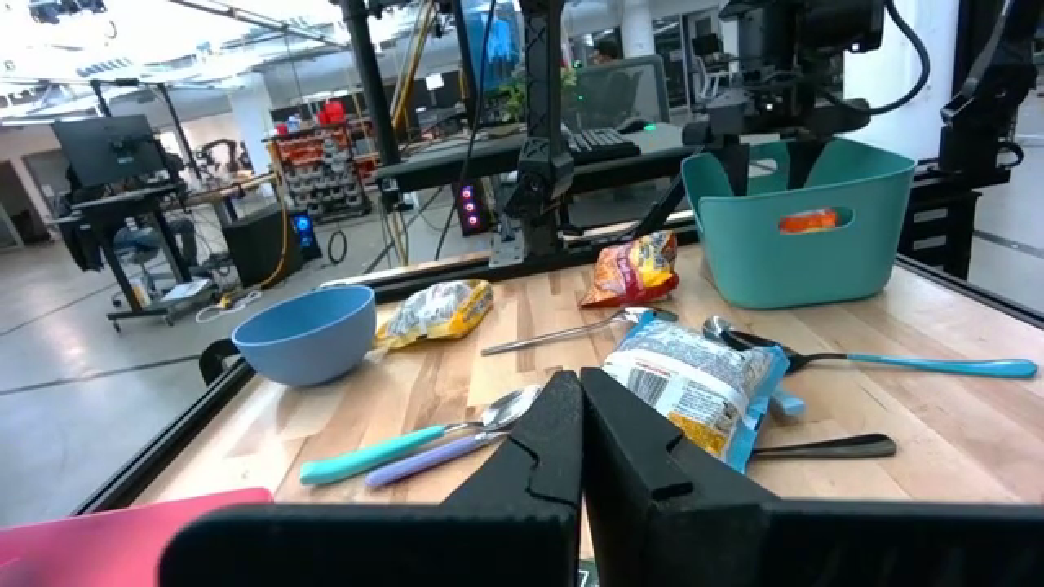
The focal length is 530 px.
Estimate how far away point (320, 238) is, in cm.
441.6
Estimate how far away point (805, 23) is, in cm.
49.4
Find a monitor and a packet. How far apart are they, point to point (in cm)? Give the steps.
Monitor: at (110, 147), depth ≈ 303.4 cm
Packet: at (441, 312), depth ≈ 57.5 cm
Gap in the image plane ≈ 249.2 cm
Depth gap = 303.4 - 57.5 = 245.9 cm
Straight-line distance = √(gap in the image plane² + depth gap²) = √(249.2² + 245.9²) = 350.1 cm
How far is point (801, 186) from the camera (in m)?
0.58
